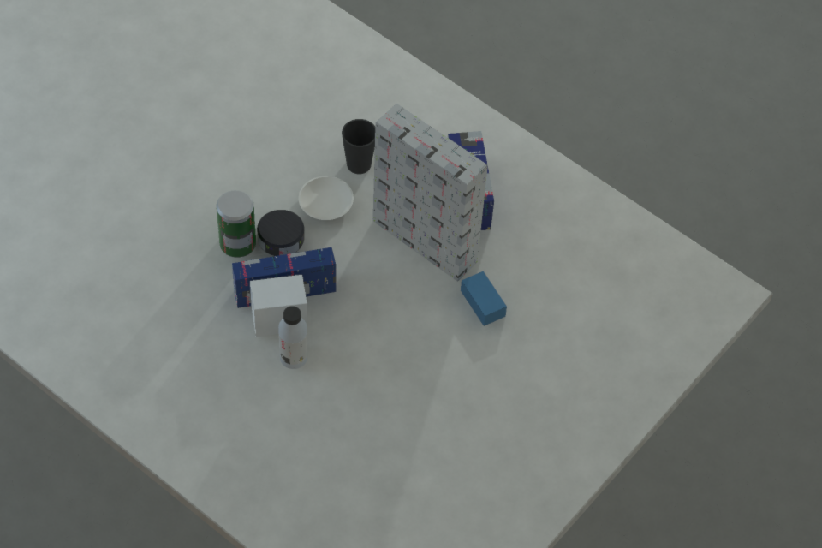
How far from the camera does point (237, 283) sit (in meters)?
3.274

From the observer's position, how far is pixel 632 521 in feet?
13.081

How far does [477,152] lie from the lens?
343.7 centimetres

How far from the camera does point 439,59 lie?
468.6cm

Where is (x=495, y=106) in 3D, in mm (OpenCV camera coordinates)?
(206, -408, 4608)

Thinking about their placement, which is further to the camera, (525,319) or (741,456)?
(741,456)

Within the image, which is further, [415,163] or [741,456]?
[741,456]

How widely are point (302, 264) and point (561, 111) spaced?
1.479 m

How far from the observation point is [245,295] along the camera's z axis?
10.859 ft

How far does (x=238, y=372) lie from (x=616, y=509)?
1.090 metres

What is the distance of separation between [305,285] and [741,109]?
5.558 feet

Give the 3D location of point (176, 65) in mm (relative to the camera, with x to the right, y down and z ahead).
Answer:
(-452, -402, 3645)

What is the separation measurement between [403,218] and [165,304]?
0.448 meters

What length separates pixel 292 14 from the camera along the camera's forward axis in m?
3.729

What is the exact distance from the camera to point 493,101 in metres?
4.617

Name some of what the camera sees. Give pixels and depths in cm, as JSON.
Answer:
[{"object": "block", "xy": [483, 298], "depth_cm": 332.6}]

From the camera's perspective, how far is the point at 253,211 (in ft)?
10.880
